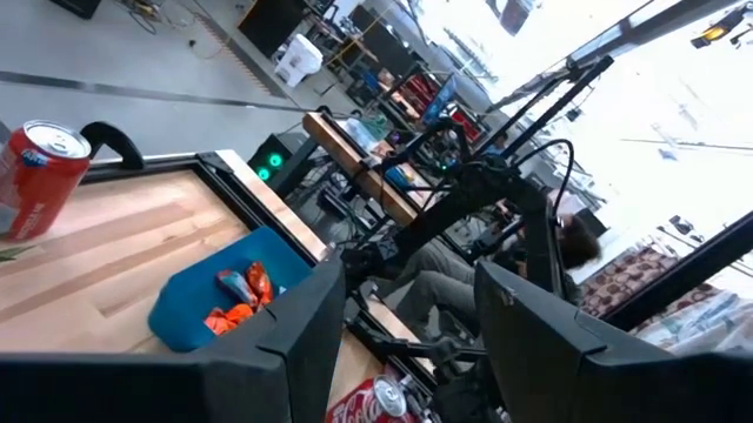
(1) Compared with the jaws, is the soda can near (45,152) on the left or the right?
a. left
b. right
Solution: a
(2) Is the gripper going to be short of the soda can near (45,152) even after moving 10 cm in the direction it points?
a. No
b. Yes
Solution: b
